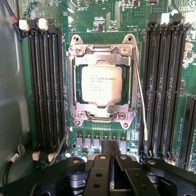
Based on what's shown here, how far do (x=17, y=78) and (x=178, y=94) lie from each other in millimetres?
178

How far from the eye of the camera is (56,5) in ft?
0.559

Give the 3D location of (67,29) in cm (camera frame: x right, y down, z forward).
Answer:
(-3.3, -7.3, 17.4)

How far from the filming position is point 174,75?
168 mm

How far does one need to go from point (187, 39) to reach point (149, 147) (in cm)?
12.1

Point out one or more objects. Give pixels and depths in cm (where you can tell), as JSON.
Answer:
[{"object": "thin wire lever", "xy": [142, 98]}, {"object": "small flat square cpu", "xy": [101, 84], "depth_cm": 17.5}, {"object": "green motherboard", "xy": [89, 23], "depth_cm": 17.0}]

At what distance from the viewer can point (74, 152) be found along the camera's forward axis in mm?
207

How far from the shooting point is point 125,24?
16.6 cm

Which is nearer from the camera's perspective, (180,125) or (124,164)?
(124,164)

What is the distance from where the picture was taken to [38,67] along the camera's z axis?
0.611 ft

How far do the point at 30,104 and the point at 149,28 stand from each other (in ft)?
0.514

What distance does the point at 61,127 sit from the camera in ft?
0.647

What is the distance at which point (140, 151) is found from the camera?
190 millimetres

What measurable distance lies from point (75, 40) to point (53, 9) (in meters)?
0.039

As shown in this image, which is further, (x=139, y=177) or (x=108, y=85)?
(x=108, y=85)

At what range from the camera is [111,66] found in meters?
0.171

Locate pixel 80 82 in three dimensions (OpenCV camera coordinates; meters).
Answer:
(-0.019, -0.017, 0.179)
